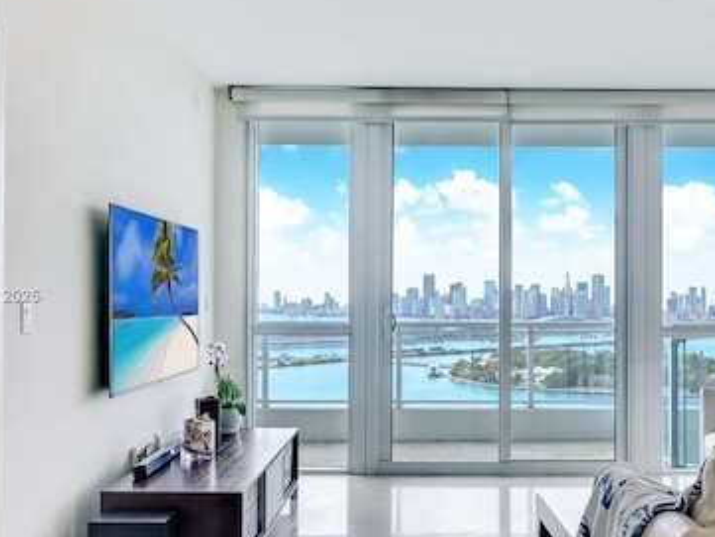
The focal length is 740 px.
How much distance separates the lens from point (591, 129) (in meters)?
5.12

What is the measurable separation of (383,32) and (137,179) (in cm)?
149

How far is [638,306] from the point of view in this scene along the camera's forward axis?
4.99 m

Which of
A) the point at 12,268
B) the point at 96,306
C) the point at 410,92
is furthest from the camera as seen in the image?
the point at 410,92

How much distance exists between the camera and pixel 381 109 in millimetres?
5062

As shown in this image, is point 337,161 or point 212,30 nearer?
point 212,30

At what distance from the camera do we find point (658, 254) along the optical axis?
16.4 ft

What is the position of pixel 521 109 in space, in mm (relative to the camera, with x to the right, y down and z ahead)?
(1133, -1084, 5023)

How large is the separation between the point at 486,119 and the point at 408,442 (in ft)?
7.61

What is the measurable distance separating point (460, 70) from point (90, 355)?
2799 mm

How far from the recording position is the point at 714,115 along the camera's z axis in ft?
16.1

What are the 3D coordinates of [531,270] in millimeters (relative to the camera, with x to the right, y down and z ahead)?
(1234, 15, 5123)

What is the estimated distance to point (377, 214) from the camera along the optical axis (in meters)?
5.17

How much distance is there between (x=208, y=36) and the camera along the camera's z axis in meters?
4.16

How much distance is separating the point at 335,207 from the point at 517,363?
1702 millimetres

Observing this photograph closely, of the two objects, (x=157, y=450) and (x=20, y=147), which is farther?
(x=157, y=450)

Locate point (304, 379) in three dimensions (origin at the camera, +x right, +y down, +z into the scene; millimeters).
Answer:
(-370, 787, 5231)

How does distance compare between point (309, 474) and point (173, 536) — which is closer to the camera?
point (173, 536)

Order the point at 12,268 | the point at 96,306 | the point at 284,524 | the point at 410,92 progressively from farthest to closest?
the point at 410,92 > the point at 284,524 > the point at 96,306 > the point at 12,268

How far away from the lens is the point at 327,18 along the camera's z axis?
3835 millimetres

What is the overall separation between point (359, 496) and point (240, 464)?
49.7 inches

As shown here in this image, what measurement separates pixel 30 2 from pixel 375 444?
3431mm

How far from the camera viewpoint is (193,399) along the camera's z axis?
4.58 m
